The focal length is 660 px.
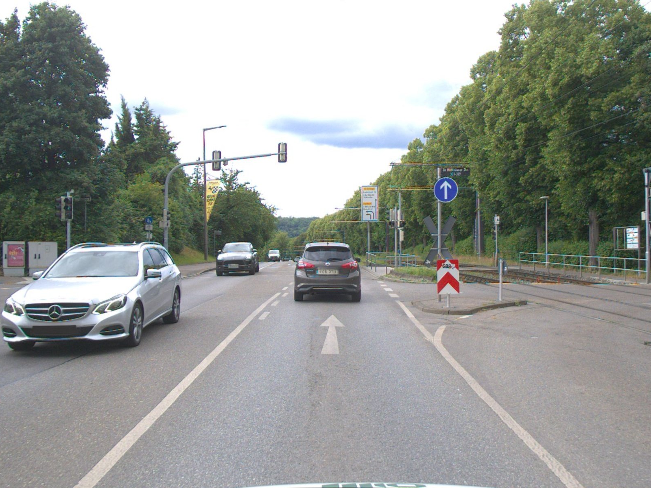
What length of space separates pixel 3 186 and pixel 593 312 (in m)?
26.9

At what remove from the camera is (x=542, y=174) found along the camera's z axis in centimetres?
3986

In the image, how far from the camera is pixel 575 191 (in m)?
35.5

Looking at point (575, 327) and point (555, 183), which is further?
point (555, 183)

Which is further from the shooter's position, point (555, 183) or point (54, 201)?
point (555, 183)

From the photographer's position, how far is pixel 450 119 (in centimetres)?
5706

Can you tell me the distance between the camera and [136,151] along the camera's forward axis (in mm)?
52078

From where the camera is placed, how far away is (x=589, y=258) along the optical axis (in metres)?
35.1

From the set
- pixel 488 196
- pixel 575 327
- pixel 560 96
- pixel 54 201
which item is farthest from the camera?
pixel 488 196

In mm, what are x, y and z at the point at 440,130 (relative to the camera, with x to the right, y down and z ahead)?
(11681, -11030, 66701)

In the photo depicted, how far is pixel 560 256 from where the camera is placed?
127 ft

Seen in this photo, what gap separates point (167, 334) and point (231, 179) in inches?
2446

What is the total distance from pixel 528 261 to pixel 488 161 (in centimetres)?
844

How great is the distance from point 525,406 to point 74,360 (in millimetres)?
5964

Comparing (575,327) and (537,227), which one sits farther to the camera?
(537,227)

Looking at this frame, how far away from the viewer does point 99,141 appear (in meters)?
32.4

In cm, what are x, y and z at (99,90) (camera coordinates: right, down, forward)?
(-1122, -728, 3282)

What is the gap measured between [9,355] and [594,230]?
31.3 m

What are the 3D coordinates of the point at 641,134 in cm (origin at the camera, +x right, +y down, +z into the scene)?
(1471, -485, 3023)

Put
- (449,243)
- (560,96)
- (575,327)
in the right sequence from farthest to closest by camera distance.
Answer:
(449,243), (560,96), (575,327)

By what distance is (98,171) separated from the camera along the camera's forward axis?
30.7 m

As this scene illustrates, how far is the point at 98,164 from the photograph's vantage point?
3298cm

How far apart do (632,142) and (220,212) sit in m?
47.6
